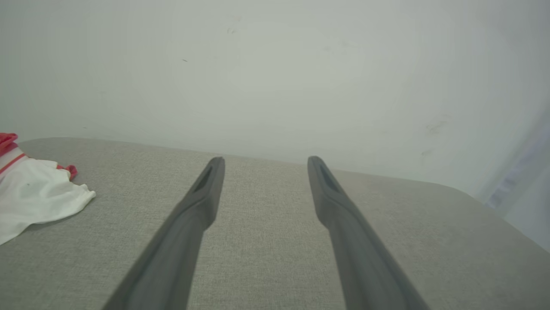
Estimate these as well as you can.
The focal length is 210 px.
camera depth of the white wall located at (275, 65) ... 22.3 inches.
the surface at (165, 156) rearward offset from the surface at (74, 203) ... 6.2 inches.
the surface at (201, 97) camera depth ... 22.9 inches.
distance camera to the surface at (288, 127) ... 25.6 inches.
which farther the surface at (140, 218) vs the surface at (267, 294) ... The surface at (140, 218).
